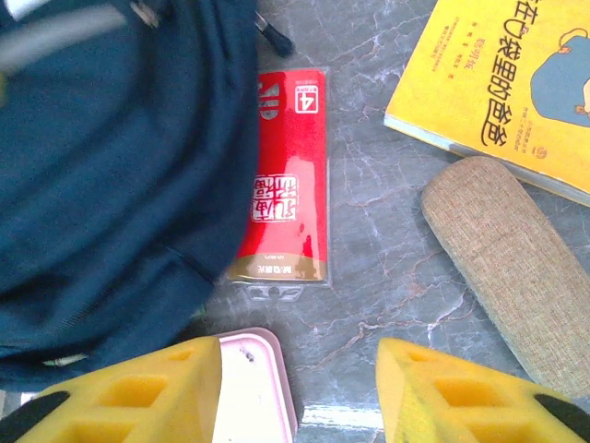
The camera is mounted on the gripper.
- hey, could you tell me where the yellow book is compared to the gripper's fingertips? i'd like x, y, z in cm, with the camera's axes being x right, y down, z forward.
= (13.7, -12.8, 15.2)
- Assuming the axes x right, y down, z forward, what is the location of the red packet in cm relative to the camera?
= (-1.1, -2.5, 27.3)
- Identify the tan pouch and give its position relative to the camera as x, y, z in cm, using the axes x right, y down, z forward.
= (13.1, 3.0, 21.5)
